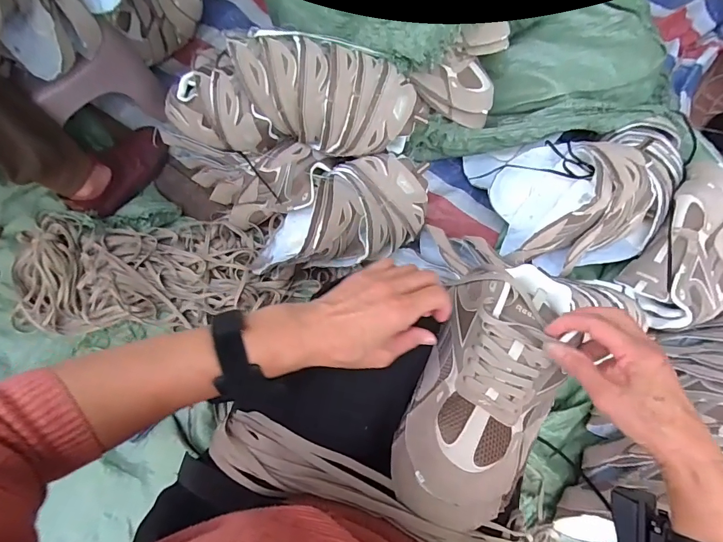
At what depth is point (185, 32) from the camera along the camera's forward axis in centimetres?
86.4

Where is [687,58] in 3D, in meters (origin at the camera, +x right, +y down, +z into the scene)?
(0.695, -0.455, 0.864)

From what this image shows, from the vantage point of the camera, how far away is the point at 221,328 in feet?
0.997

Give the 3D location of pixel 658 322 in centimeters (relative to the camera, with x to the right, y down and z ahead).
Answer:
(52.8, 9.1, 71.8)

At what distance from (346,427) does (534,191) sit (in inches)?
22.62

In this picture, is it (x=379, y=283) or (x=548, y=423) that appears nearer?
(x=379, y=283)

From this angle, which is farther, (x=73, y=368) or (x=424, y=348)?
(x=424, y=348)

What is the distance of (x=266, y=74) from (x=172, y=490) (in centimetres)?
56.1

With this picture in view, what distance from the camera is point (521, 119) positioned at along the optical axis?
2.448 ft

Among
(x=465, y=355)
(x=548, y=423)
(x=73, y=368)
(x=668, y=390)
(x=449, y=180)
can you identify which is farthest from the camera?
(x=449, y=180)

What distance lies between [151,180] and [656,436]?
902mm

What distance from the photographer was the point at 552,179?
729 mm

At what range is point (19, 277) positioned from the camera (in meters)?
0.757

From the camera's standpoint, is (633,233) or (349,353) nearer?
(349,353)

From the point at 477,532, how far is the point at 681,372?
0.540 metres

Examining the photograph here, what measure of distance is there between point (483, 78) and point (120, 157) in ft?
2.474

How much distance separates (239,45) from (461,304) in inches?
19.80

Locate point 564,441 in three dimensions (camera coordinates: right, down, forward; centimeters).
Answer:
(36.4, 30.5, 72.4)

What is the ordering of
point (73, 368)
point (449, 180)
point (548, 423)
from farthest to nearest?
point (449, 180), point (548, 423), point (73, 368)

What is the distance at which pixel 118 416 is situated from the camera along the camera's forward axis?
26.9 centimetres

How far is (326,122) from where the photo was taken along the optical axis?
63.7cm

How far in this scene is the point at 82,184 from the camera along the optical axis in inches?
28.80

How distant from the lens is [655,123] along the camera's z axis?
0.726 metres
